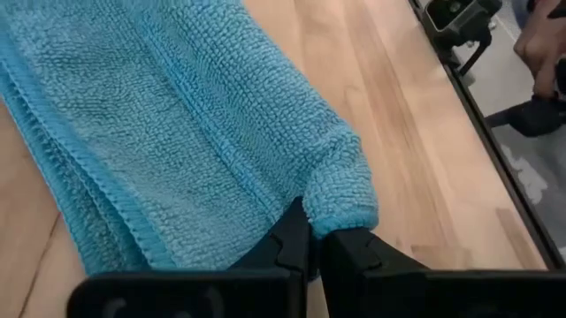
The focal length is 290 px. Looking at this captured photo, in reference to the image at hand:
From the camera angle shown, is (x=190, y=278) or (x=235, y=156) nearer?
(x=190, y=278)

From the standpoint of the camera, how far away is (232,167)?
0.115m

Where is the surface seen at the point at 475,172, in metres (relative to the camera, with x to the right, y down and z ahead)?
(0.117, 0.007, 0.175)

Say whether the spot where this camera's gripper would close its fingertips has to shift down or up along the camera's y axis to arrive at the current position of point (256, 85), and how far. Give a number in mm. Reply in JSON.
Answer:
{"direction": "up", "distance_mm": 49}

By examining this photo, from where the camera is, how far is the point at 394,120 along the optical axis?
0.552 ft

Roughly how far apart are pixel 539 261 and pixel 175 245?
192 millimetres

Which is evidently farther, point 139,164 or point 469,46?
point 469,46

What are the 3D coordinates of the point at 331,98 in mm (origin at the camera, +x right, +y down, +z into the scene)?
(25, -34, 155)

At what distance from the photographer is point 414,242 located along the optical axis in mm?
130

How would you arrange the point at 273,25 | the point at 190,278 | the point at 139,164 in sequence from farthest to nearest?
the point at 273,25
the point at 139,164
the point at 190,278

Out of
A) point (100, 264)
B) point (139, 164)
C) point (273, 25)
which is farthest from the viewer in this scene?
point (273, 25)

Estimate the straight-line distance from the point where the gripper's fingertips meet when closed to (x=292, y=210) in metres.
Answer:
0.019

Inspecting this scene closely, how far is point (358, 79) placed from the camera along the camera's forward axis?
6.84 inches

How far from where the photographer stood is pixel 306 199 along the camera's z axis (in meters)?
0.094

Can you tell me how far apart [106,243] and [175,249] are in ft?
0.065

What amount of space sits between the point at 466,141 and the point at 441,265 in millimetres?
97

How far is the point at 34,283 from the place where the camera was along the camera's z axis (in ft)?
0.241

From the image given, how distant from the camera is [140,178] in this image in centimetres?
10.1

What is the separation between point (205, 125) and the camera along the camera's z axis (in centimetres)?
11.8

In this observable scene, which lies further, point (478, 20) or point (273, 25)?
point (478, 20)

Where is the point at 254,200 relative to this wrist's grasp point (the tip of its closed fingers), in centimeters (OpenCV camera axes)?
(-2.2, -0.4, 0.3)

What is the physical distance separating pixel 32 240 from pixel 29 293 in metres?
0.013

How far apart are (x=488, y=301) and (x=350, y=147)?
0.072 m

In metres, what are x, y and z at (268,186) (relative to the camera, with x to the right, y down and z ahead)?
(-0.007, 0.010, 0.112)

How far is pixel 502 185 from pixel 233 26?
0.609 feet

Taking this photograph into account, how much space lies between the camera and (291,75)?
11.3cm

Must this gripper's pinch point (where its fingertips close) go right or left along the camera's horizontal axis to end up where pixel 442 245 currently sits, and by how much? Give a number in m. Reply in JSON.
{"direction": "right", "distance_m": 0.065}
